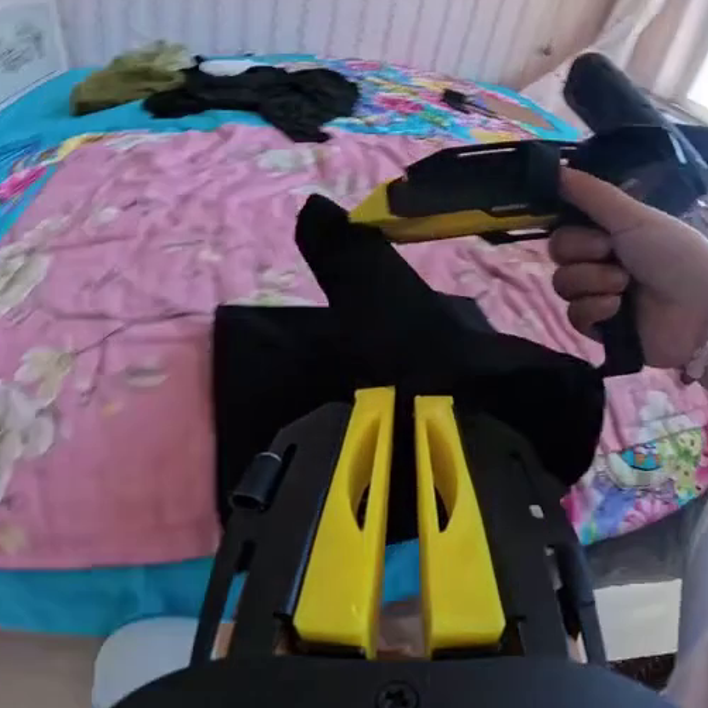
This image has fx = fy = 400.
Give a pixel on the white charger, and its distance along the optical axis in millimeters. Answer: This photo doesn't show any white charger.
How much distance separates the camera from the pink floral quilt at (110, 261), in millimeters? Tell me briefly. Answer: I'd say 543 millimetres.
